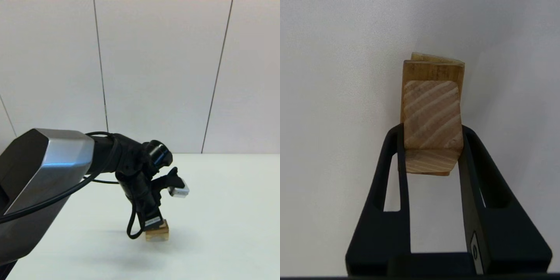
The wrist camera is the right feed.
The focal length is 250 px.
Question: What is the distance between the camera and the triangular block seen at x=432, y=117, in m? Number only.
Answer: 0.111

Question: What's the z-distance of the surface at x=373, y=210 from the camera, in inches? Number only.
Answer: 3.1

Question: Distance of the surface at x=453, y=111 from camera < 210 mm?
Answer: Yes

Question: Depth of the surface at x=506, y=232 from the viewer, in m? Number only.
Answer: 0.071

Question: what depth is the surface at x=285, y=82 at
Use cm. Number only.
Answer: 16.1

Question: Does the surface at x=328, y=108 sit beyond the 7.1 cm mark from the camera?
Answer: Yes

